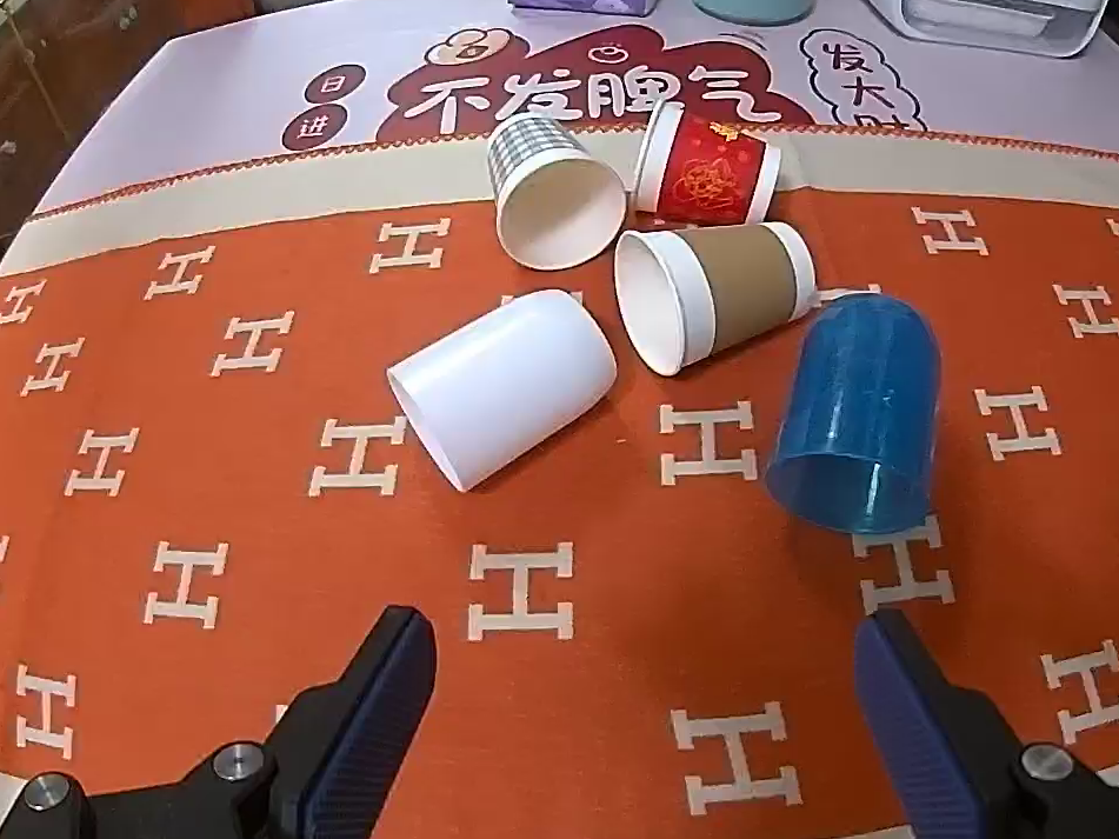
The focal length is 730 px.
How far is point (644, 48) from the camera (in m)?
0.563
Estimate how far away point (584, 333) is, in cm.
32.8
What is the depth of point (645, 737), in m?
0.277
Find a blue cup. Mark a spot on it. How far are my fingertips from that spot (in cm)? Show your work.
Where the fingertips would meet: pixel (648, 609), depth ≈ 13.1 cm
Blue cup: pixel (853, 413), depth ≈ 29.5 cm
Forward = object depth − fingertip depth = 29.5 − 13.1 = 16.4 cm
Right of the fingertips ≈ 8.5 cm
Down from the fingertips ≈ -3.8 cm
Total distance = √(forward² + right² + down²) = √(16.4² + 8.5² + (-3.8)²) = 18.9 cm
